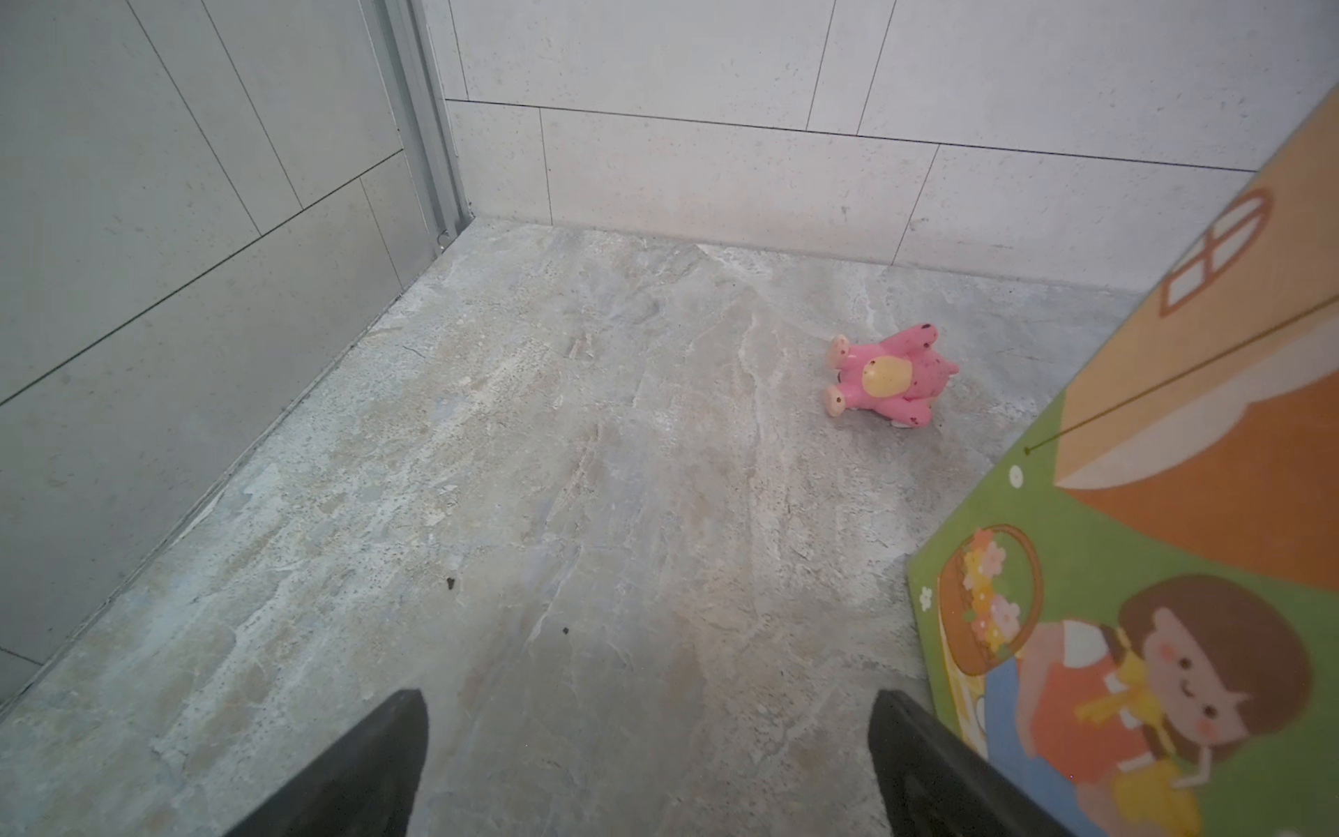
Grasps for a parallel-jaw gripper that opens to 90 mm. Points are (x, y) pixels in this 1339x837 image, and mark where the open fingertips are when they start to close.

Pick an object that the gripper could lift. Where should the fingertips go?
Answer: [[815, 356], [956, 407]]

